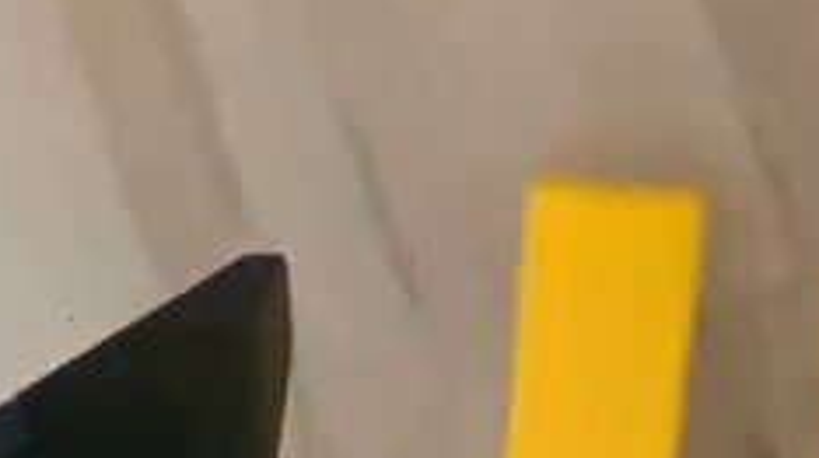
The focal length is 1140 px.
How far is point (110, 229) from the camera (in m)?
0.234
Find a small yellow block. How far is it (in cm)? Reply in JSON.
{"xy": [607, 354], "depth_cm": 19.0}
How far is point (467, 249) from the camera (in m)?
0.211
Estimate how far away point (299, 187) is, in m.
0.220
